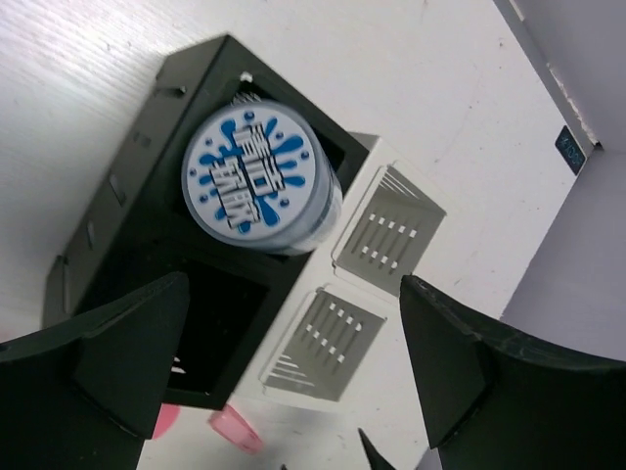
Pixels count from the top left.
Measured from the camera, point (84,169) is 27 cm away.
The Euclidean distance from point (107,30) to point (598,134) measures 71 cm.
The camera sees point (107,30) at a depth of 26 cm.
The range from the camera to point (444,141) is 45 cm.
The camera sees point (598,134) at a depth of 62 cm.
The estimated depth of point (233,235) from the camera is 16 cm.
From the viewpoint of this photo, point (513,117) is 50 cm away.
